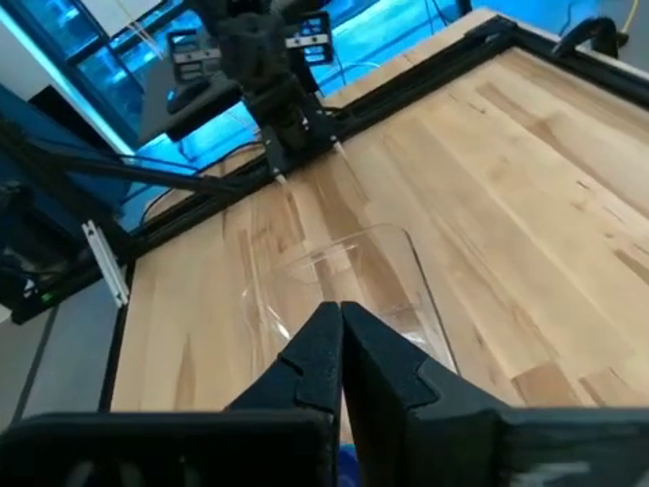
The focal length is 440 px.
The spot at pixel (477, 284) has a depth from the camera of 44.0 cm.
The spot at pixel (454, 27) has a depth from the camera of 79.6 cm.
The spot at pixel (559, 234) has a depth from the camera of 43.8 cm.
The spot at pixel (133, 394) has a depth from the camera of 54.9 cm.
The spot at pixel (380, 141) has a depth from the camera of 68.0 cm.
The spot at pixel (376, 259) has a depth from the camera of 52.2 cm.
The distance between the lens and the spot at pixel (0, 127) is 58.8 cm.
